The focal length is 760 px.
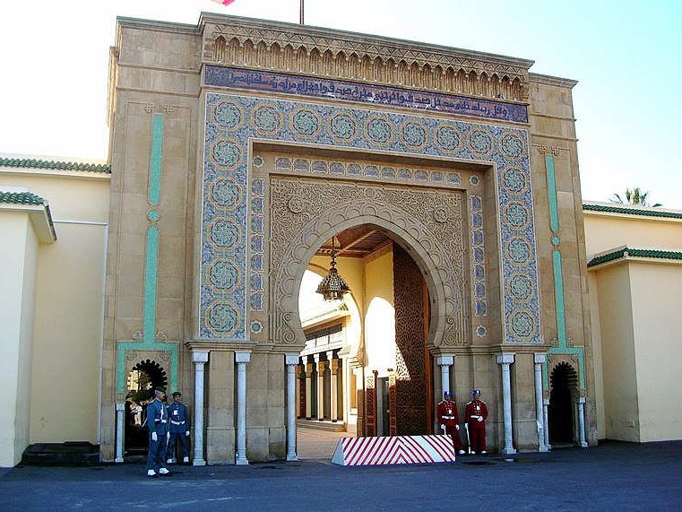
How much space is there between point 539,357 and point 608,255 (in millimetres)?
3146

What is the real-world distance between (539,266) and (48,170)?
918 centimetres

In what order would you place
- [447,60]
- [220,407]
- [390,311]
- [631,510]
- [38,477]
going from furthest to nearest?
[390,311] → [447,60] → [220,407] → [38,477] → [631,510]

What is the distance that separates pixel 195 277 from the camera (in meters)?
12.3

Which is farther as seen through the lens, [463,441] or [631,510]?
[463,441]

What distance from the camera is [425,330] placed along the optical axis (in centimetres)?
1550

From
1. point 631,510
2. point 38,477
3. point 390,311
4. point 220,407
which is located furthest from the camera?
point 390,311

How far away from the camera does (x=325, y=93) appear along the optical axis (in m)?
13.5

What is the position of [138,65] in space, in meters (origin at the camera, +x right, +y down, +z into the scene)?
(-3.46, -3.24, 13.01)

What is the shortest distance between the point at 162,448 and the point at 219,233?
3.61 metres

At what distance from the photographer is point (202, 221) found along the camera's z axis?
40.9 ft

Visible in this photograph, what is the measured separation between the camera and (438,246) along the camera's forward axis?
14190mm

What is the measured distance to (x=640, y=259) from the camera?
1520 cm

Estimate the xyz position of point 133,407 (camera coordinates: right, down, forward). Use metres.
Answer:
(-3.46, 2.53, 12.72)

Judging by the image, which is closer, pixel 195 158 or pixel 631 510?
pixel 631 510

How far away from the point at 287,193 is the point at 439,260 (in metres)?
3.10

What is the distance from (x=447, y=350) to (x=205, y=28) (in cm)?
706

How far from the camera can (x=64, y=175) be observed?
13.4 m

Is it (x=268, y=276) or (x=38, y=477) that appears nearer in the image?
(x=38, y=477)

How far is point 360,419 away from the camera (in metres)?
19.5

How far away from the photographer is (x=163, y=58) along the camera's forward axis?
1318 centimetres

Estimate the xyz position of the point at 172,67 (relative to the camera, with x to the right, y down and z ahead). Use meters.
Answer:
(-2.92, -3.26, 13.20)

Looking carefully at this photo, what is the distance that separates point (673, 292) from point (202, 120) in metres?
10.0
